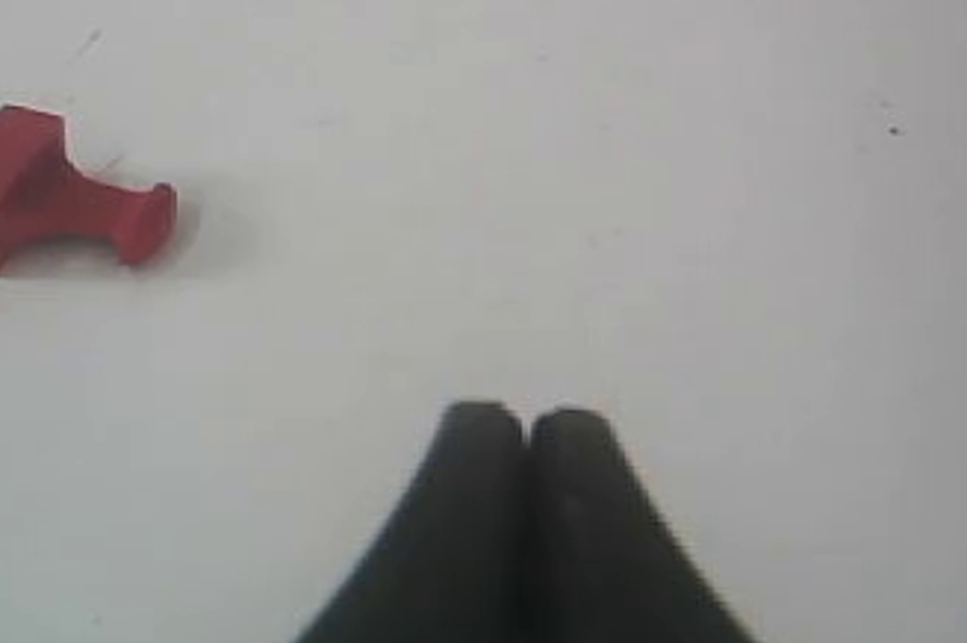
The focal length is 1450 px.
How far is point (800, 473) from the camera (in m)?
0.316
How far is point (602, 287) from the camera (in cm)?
36.1
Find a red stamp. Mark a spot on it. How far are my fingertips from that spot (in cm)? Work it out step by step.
Where the fingertips would meet: pixel (547, 531), depth: about 12.0 cm
Red stamp: pixel (36, 199), depth: about 36.6 cm
Forward = object depth - fingertip depth = 36.6 - 12.0 = 24.6 cm
Right of the fingertips: about -12.5 cm
Down from the fingertips: about -1.4 cm
Total distance = sqrt(forward^2 + right^2 + down^2) = sqrt(24.6^2 + (-12.5)^2 + (-1.4)^2) = 27.6 cm
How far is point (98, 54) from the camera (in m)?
0.442
